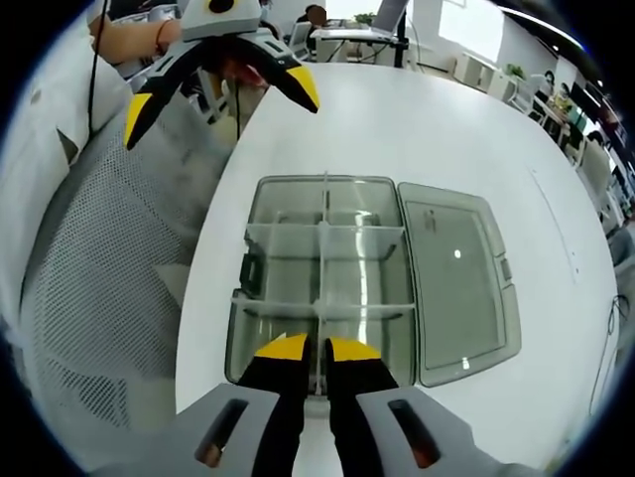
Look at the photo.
Let me know the depth of the spot at (x=494, y=186).
Answer: Its depth is about 224 mm.
Measure the straight-line distance from the spot at (x=456, y=234) to the spot at (x=494, y=186).
Answer: Just about 168 mm.
Would you say the spot at (x=162, y=281) lies more than 92 mm from where the camera is?
Answer: yes
The spot at (x=363, y=234) and the spot at (x=269, y=200): which one is nearer to the camera?
Answer: That's the spot at (x=363, y=234).
depth from camera for the spot at (x=378, y=236)
Answer: I'd say 146 mm.
Which is at a greater distance from the camera, the spot at (x=466, y=172) or the spot at (x=456, y=234)?
Answer: Looks like the spot at (x=466, y=172).
